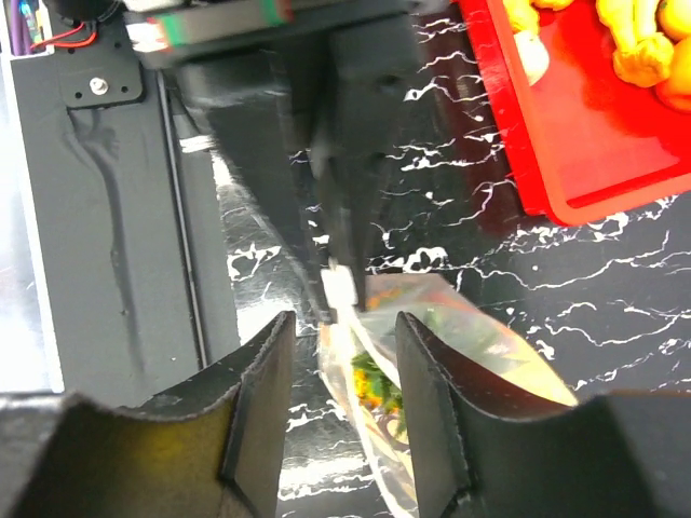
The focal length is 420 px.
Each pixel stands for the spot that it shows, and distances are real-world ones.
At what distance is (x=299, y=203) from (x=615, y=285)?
1.307 ft

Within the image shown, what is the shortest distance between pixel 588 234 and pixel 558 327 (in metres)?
0.10

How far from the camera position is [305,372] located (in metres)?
0.39

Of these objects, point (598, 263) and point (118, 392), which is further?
point (598, 263)

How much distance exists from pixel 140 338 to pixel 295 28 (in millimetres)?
354

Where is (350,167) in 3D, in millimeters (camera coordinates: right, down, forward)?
(0, -30, 134)

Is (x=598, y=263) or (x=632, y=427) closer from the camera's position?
(x=632, y=427)

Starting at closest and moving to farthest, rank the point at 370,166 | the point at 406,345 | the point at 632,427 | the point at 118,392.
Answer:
the point at 632,427 < the point at 406,345 < the point at 370,166 < the point at 118,392

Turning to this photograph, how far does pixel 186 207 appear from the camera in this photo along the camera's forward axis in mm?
387

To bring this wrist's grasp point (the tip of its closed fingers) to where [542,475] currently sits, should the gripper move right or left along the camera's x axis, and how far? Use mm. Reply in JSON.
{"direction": "right", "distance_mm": 21}

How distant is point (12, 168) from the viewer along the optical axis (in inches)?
14.65

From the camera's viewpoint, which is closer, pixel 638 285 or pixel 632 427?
pixel 632 427

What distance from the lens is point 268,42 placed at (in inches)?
3.80

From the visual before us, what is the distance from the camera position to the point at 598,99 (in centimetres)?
41.4

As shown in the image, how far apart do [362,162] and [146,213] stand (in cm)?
31.1

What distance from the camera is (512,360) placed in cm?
20.5

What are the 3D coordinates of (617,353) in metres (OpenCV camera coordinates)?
(0.266, 0.089, 0.416)

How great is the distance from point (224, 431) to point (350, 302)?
0.357 feet

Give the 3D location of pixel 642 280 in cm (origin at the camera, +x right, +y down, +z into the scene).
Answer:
(29.4, 1.7, 42.0)

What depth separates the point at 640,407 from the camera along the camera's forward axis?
0.03 m

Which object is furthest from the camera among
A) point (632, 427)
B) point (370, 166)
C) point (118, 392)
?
point (118, 392)

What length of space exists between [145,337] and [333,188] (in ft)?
1.00

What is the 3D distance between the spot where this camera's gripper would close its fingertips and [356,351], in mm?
35

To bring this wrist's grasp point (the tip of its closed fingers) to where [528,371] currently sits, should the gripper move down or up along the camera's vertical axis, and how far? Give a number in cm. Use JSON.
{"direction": "down", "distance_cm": 3.3}

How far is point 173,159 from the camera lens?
1.266 feet

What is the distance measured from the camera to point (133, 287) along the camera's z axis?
379 mm

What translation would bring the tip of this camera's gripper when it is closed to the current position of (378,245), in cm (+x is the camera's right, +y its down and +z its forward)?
(2.9, -3.6, 25.0)
